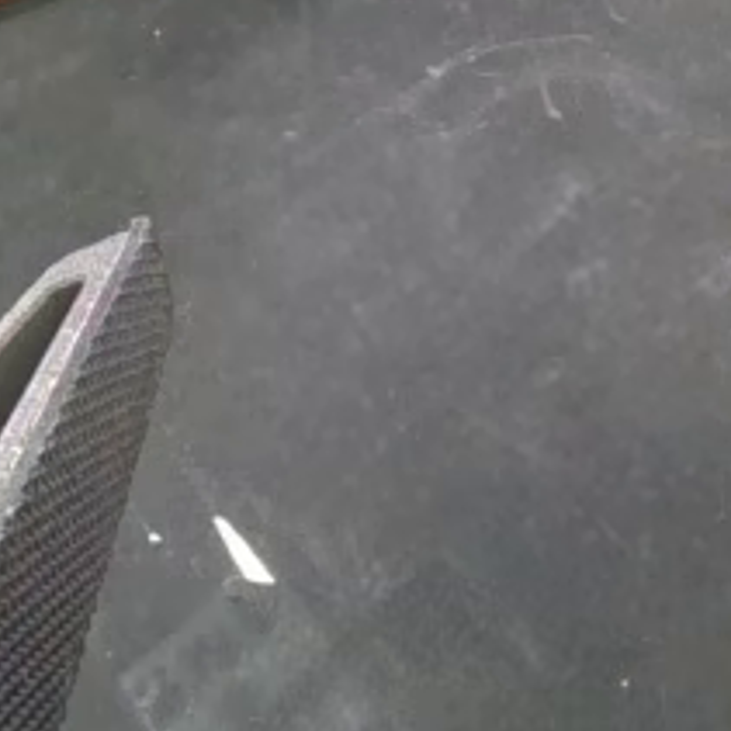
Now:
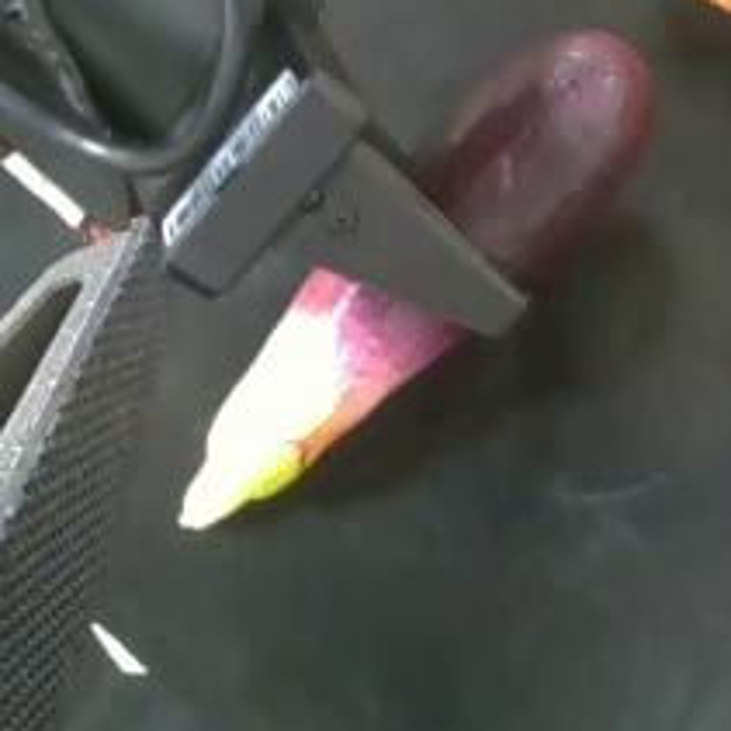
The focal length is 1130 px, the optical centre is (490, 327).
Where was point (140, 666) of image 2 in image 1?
[266, 574]
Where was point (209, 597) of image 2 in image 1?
[353, 499]
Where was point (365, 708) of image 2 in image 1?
[524, 656]
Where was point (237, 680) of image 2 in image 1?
[376, 601]
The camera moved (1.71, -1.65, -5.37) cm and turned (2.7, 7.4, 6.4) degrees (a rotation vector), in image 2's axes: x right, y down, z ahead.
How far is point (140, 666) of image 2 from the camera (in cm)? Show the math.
Match in image 1: (266, 574)
Lens distortion: small
Corrected for the turn = (266, 574) rotated by (-2.7, -7.4, -6.4) degrees = (140, 673)
Parallax in y = 673 - 666 = 7 px, too small to triangulate
Depth ≈ 30.6 cm
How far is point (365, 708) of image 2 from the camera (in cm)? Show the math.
Match in image 1: (524, 656)
Lens distortion: small
Corrected for the turn = (524, 656) rotated by (-2.7, -7.4, -6.4) degrees = (418, 718)
Parallax in x = 418 - 365 = 53 px
Pixels from centre = 418 - 490 = -72 px
Depth = (focal length × move right - pixels from centre × move ahead) / parallax = (1130 × 1.71 - (-72) × (-5.37)) / 53 = (1932.3 - 386.64) / 53 = 1545.66 / 53 = 29.2 cm
